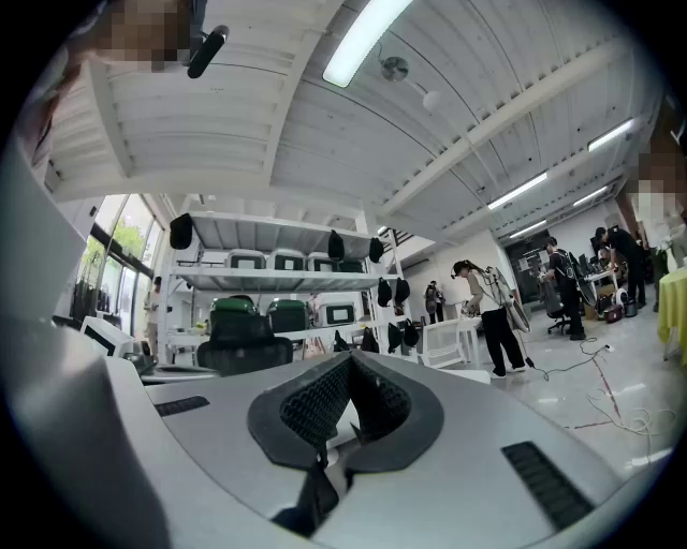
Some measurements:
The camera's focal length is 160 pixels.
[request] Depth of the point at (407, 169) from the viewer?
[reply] The camera is 201.6 cm from the point at (407, 169).
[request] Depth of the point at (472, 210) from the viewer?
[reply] The camera is 297.9 cm from the point at (472, 210).
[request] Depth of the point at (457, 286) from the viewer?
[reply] The camera is 408.6 cm from the point at (457, 286).
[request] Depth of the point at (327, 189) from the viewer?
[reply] The camera is 223.1 cm from the point at (327, 189).
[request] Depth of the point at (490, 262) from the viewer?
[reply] The camera is 341.1 cm from the point at (490, 262).
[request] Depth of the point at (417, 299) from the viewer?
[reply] The camera is 512.6 cm from the point at (417, 299).
